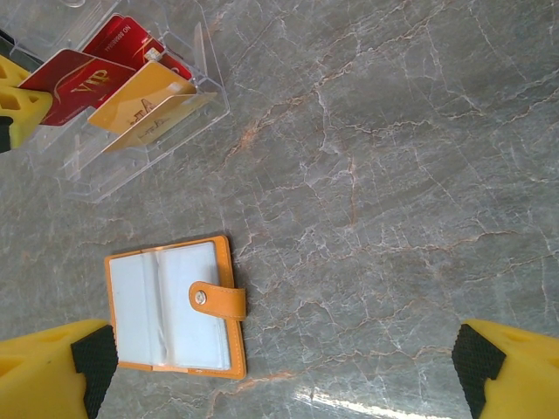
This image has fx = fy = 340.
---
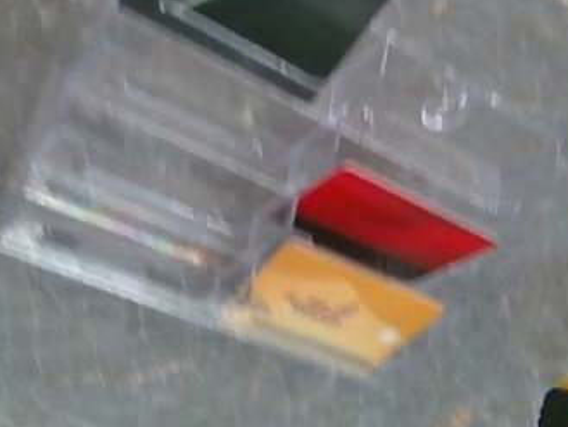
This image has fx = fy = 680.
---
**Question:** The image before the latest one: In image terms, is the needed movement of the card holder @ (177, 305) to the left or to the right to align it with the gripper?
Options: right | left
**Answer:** right

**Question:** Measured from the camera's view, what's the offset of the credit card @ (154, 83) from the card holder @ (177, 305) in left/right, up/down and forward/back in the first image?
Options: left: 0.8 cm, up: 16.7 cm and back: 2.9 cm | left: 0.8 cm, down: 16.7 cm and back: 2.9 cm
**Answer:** left: 0.8 cm, up: 16.7 cm and back: 2.9 cm

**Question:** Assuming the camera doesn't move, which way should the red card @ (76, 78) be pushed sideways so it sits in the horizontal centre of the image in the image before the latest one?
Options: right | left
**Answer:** right

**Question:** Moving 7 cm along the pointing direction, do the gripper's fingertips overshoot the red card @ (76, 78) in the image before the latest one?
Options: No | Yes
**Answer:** No

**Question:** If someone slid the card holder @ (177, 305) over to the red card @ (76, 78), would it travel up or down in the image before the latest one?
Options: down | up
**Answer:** up

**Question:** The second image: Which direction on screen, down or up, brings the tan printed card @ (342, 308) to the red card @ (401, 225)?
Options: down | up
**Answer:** up

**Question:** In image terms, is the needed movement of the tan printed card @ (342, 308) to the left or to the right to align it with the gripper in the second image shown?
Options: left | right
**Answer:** left

